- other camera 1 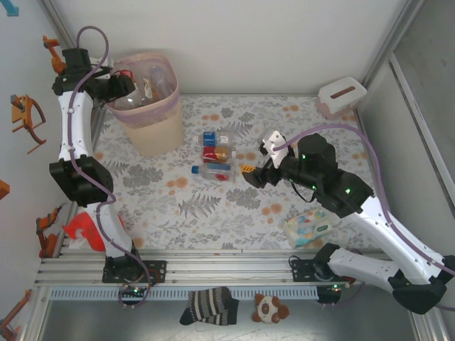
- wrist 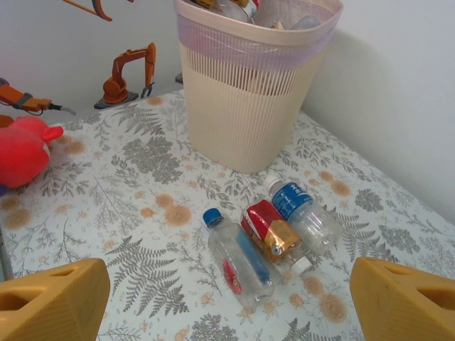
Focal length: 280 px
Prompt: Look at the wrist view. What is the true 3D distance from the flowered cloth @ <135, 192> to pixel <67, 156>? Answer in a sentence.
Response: The distance is about 180 mm.

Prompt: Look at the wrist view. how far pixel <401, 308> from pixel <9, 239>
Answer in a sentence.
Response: They're about 547 mm apart.

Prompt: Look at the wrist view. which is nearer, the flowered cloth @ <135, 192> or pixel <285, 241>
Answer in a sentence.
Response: I'd say pixel <285, 241>.

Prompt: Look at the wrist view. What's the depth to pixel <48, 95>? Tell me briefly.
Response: 667 mm from the camera.

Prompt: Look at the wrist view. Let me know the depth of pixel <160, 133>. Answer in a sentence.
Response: That's 652 mm.

